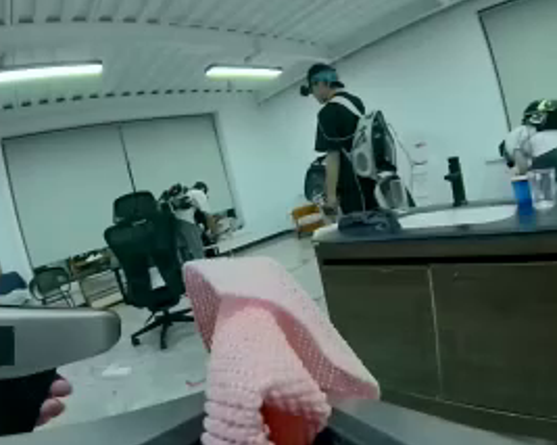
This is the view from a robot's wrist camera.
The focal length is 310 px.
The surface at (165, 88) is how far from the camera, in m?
4.603
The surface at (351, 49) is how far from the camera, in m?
4.255
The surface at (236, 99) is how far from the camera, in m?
5.402
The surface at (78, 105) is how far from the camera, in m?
3.908
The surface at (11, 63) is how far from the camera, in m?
2.436
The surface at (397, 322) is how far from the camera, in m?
0.931
